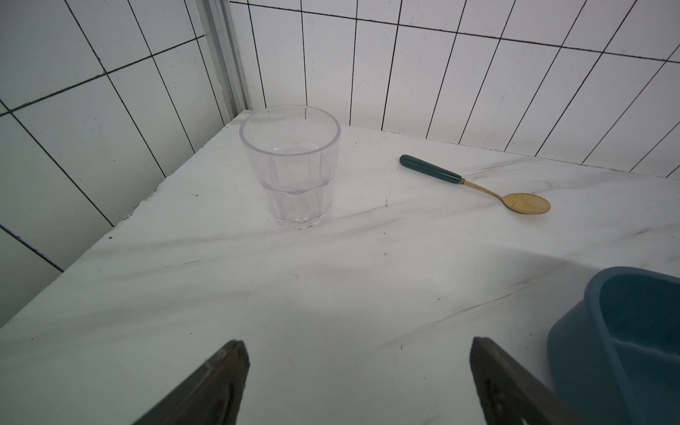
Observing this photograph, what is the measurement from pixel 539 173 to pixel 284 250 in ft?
1.21

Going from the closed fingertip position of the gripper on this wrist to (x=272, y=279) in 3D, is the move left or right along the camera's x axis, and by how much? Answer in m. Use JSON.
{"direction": "left", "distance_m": 0.068}

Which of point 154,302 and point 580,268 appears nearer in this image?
point 154,302

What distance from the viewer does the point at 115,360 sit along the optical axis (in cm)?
16.0

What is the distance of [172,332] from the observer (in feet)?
0.57

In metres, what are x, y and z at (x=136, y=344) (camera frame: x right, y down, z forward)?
(-0.150, 0.086, 0.166)

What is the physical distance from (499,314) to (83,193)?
15.87 inches

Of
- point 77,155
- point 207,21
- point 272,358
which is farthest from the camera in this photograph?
point 207,21

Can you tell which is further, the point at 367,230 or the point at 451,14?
the point at 451,14

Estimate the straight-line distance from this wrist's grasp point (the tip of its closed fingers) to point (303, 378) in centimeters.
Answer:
9.1

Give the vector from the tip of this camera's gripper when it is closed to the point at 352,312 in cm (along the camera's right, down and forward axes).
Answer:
(0.1, 2.5, 9.8)

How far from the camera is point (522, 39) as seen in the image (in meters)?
0.31

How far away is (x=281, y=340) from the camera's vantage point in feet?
0.57

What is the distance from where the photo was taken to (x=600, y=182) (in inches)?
13.54

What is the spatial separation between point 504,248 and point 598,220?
0.491 ft

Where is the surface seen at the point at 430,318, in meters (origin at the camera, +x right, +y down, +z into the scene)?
(0.064, 0.080, 0.194)

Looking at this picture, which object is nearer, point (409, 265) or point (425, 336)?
point (425, 336)

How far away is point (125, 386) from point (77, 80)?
0.26 metres

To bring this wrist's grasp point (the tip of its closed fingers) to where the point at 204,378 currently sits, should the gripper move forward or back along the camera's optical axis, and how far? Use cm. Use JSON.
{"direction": "back", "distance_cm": 3.0}

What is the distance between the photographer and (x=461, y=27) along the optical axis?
1.045 ft

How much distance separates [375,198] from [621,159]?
0.42 meters

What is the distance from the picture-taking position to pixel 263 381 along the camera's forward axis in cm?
15.8

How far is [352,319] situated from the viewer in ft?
0.62

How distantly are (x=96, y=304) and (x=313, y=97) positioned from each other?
36.5 cm

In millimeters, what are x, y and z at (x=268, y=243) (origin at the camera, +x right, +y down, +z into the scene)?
(-80, 28, 230)

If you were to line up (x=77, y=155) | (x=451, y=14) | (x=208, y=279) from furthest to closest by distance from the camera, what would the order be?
(x=451, y=14)
(x=77, y=155)
(x=208, y=279)

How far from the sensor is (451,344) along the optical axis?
0.18 metres
